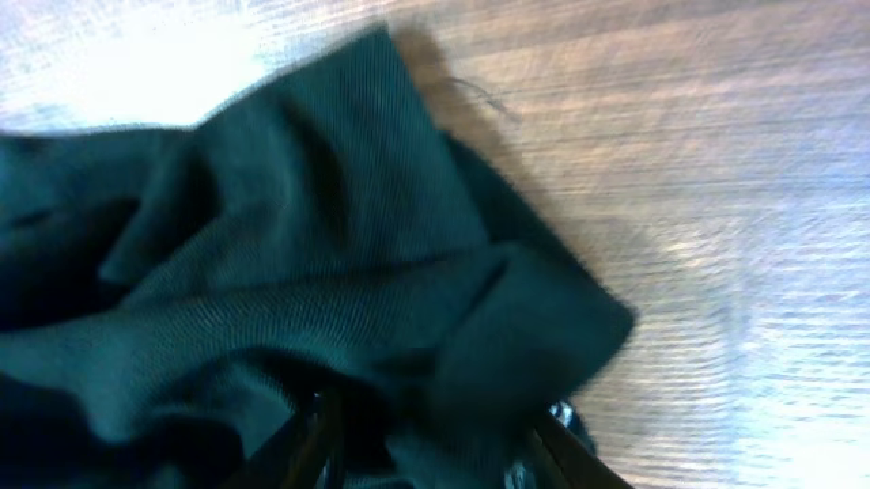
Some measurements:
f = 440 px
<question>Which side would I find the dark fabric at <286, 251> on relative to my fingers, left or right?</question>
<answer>Should be left.</answer>
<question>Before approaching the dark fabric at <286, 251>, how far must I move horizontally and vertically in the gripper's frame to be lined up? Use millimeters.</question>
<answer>Go 32 millimeters left and 28 millimeters up.</answer>
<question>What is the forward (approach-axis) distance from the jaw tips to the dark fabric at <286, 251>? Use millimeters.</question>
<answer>17 millimeters forward.</answer>
